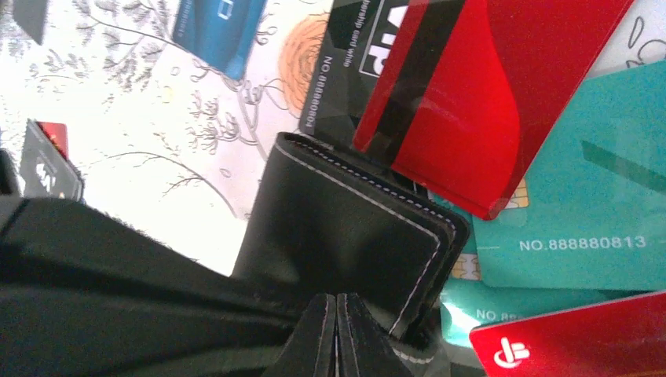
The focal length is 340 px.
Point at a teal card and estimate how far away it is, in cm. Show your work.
Position in the image: (579, 239)
Edges: (569, 104), (569, 287)
Span in pixels = 287 - 104 = 183 px
Real span ≈ 4.9 cm
Distance = focal length * real span / span in pixels = 340 * 4.9 / 183 = 9.1 cm
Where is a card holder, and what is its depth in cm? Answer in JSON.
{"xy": [345, 235], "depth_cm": 10.7}
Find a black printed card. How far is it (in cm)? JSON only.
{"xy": [364, 20], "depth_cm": 11.6}
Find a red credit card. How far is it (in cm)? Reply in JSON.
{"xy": [491, 59], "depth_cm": 9.5}
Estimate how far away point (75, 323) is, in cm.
6.3
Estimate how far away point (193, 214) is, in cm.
17.6
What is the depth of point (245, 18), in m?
0.145
